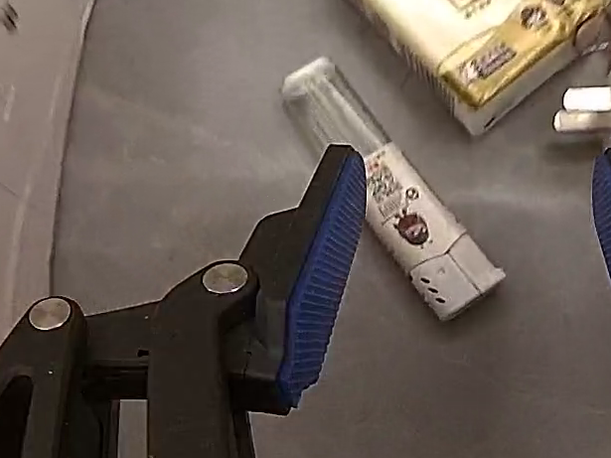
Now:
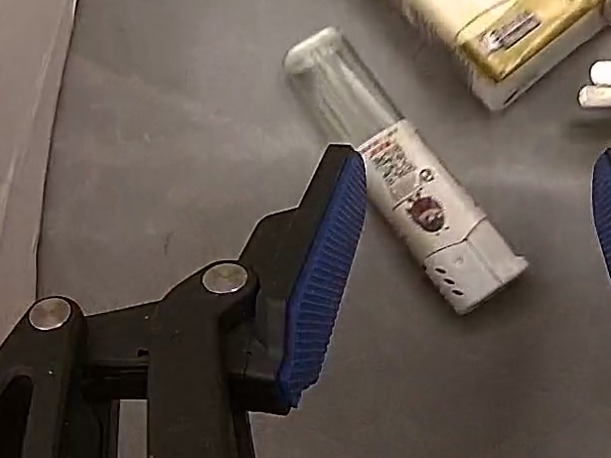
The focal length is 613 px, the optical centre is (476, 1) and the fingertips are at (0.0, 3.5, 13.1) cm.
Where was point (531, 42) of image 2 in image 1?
[507, 72]
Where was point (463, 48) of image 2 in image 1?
[445, 77]
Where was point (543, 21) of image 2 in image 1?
[519, 52]
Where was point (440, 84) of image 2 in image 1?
[425, 110]
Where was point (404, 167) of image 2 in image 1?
[391, 186]
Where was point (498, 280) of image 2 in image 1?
[477, 290]
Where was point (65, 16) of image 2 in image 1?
[74, 45]
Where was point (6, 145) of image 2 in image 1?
[23, 166]
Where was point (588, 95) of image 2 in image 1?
[562, 120]
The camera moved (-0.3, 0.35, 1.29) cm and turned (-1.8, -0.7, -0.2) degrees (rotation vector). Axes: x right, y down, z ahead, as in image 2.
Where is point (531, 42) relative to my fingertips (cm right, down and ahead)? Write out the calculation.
Same point in image 1: (507, 72)
Lens distortion: small
With the camera's turn undone = (507, 72) rotated by (1.8, 0.7, 0.2) degrees = (514, 53)
Disparity in x = 514 − 531 = -17 px
Pixels from centre = 514 − 476 = 38 px
Depth = (focal length × move right − pixels from centre × move ahead) / disparity = (613 × (-0.3) − 38 × 1.29) / (-17) = (-183.9 − 49.02) / (-17) = -232.92 / (-17) = 13.7 cm
Right of the camera = (x − centre x) × depth / focal length = (531 − 476) × 13.7 / 613 = 1.2 cm
Down from the camera = (y − centre y) × depth / focal length = (42 − 1) × 13.7 / 613 = 0.9 cm
Offset = (right, down, depth) − fingertips = (1.2, 0.9, 13.7) − (0.0, 3.5, 13.1) = (1.2, -2.6, 0.6) cm
Is that point where the fingertips would close? no
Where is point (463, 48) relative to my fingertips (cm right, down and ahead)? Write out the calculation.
Same point in image 1: (445, 77)
Lens distortion: small
With the camera's turn undone = (445, 77) rotated by (1.8, 0.7, 0.2) degrees = (452, 57)
Disparity in x = 452 − 463 = -11 px
Pixels from centre = 452 − 476 = -24 px
Depth = (focal length × move right − pixels from centre × move ahead) / disparity = (613 × (-0.3) − (-24) × 1.29) / (-11) = (-183.9 − (-30.96)) / (-11) = -152.94 / (-11) = 13.9 cm
Right of the camera = (x − centre x) × depth / focal length = (463 − 476) × 13.9 / 613 = -0.3 cm
Down from the camera = (y − centre y) × depth / focal length = (48 − 1) × 13.9 / 613 = 1.1 cm
Offset = (right, down, depth) − fingertips = (-0.3, 1.1, 13.9) − (0.0, 3.5, 13.1) = (-0.3, -2.4, 0.8) cm
Is that point where the fingertips would close? no
